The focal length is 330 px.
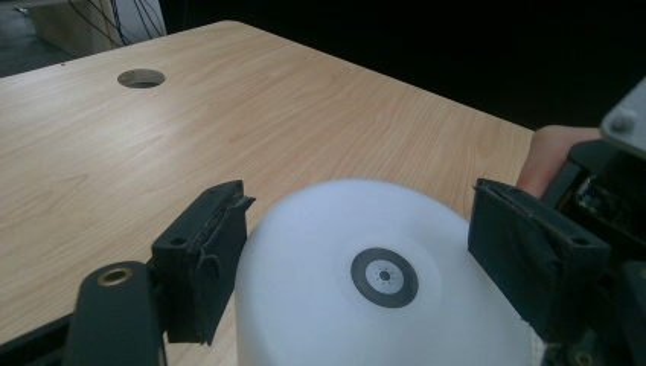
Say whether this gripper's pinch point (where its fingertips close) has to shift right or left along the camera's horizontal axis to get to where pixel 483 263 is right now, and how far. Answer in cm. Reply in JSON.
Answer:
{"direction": "right", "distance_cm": 3.1}

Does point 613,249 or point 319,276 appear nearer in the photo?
point 319,276

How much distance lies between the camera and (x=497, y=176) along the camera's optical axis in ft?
1.148

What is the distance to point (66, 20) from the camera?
1422 millimetres

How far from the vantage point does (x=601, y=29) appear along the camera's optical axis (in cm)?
49.8

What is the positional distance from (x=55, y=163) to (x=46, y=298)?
0.408 feet

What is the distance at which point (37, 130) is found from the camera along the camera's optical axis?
0.287 meters

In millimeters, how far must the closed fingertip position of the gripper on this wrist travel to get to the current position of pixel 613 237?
112

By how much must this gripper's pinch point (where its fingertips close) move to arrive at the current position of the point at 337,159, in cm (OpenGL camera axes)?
(0.5, 2.9, -21.3)

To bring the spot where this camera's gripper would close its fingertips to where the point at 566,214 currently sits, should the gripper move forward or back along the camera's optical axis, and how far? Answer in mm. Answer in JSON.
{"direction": "forward", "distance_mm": 32}

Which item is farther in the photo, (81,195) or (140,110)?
(140,110)

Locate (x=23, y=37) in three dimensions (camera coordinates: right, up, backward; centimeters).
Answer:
(-145.4, 70.8, -160.2)

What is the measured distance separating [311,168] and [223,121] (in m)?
0.111

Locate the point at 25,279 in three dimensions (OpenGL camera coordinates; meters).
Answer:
(-0.173, -0.057, -0.191)

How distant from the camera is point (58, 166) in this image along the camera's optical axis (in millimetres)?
259

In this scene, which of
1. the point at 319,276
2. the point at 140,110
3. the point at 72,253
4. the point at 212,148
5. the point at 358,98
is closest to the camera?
the point at 319,276

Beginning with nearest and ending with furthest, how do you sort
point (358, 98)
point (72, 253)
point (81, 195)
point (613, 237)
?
1. point (613, 237)
2. point (72, 253)
3. point (81, 195)
4. point (358, 98)

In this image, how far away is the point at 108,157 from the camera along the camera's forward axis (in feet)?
0.905

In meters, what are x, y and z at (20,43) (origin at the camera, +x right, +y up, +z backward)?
(-1.420, 0.655, -1.548)

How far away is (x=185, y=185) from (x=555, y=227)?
25.6 cm

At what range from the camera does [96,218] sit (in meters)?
0.229

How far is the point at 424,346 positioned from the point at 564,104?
0.664 m

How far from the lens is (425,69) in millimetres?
667

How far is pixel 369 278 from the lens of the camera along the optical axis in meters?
0.076

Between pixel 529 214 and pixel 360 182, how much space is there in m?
0.047

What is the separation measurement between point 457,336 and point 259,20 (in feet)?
3.000

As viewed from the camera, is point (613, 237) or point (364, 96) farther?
point (364, 96)
